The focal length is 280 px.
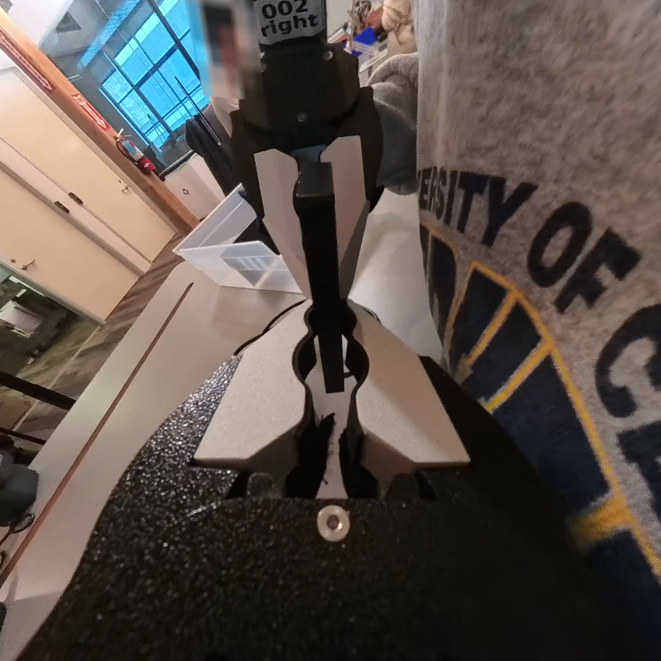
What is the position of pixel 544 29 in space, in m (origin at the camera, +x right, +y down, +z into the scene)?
(0.051, -0.071, 0.066)

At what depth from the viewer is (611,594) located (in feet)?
0.198

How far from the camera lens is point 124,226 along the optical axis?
13.334 feet

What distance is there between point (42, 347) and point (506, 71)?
5895mm

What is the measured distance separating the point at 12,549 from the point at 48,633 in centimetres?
53.9

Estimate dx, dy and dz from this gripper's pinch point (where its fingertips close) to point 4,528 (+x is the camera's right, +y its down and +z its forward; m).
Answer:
(-0.463, 0.297, 0.242)

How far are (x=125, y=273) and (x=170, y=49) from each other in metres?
3.287

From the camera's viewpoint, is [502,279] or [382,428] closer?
[382,428]

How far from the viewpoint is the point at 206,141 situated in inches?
67.78

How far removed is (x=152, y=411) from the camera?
15.65 inches

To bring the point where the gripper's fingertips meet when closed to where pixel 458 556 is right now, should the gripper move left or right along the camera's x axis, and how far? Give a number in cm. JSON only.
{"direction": "right", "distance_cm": 2.1}

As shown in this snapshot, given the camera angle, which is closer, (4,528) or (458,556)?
(458,556)

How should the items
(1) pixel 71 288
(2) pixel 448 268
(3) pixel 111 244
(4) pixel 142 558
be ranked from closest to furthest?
1. (4) pixel 142 558
2. (2) pixel 448 268
3. (1) pixel 71 288
4. (3) pixel 111 244

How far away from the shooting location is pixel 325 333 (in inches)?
4.85

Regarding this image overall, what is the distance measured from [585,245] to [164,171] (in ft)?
16.721

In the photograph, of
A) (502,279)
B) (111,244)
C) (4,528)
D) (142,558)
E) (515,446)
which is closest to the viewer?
(142,558)

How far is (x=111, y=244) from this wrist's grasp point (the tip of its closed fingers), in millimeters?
4869

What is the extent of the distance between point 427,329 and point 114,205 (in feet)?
17.268

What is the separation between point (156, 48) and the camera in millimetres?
3944

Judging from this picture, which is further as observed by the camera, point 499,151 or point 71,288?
point 71,288

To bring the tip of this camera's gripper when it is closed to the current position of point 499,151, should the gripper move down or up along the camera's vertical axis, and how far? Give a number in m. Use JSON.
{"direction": "up", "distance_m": 0.040}

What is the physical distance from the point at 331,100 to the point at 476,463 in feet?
0.637

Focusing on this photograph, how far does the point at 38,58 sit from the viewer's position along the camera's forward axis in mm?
2362

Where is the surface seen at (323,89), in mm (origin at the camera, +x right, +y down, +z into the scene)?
(-4, -141, 162)

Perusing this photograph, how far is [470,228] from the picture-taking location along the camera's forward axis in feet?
0.347

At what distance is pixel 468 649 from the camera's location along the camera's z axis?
0.037 m

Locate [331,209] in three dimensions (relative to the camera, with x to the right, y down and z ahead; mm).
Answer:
(0, -36, 82)
